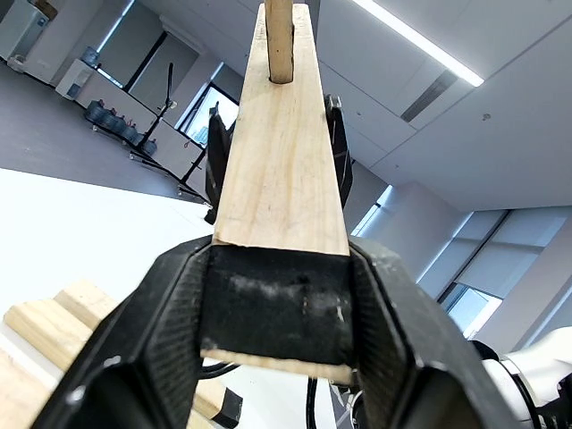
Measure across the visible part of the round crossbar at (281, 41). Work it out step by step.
Physical size ≈ 1.2 cm
Opposite edges: (267, 42), (292, 41)
Apparent size = √((292 - 267)² + (42 - 41)²) = 25 px
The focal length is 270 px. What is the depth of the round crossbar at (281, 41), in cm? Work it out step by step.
Depth = focal length × physical size / apparent size = 270 × 1.2 / 25 = 13.0 cm
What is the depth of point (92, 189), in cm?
62.8
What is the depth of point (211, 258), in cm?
7.9
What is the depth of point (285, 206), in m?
0.091
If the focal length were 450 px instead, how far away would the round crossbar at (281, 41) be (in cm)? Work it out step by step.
Depth = focal length × physical size / apparent size = 450 × 1.2 / 25 = 21.6 cm
